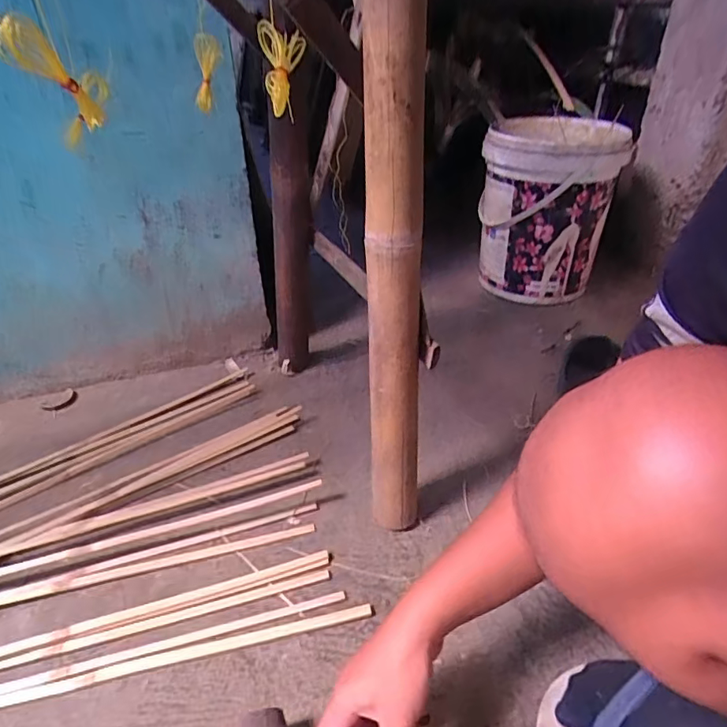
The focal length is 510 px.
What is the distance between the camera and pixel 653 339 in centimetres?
32.5

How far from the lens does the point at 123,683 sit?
1.792ft

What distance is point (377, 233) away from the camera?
0.500 metres

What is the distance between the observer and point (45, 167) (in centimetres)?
74.2

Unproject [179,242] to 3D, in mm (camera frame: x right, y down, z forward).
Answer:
(-324, -213, 892)

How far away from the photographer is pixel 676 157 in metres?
1.199

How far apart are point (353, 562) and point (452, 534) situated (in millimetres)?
144

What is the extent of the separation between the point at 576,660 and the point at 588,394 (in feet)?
1.490

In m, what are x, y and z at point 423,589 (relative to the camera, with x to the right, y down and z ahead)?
(0.050, 0.189, 0.425)

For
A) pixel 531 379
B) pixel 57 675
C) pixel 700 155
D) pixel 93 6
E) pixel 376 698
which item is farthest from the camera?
pixel 700 155

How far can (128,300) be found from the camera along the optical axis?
36.04 inches

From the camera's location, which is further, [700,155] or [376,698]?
[700,155]

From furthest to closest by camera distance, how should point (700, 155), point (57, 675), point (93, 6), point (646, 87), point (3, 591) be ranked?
point (646, 87) → point (700, 155) → point (93, 6) → point (3, 591) → point (57, 675)

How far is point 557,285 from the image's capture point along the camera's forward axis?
47.64 inches

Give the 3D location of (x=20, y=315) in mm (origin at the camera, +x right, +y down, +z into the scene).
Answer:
(-584, -81, 865)

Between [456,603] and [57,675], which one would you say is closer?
[456,603]

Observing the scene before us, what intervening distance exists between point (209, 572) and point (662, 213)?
131.9cm

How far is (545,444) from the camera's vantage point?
25.7cm

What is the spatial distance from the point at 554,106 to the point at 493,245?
0.403 meters

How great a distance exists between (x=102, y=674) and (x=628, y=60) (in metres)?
1.691

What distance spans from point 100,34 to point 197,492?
74.7cm

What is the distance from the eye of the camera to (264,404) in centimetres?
92.2
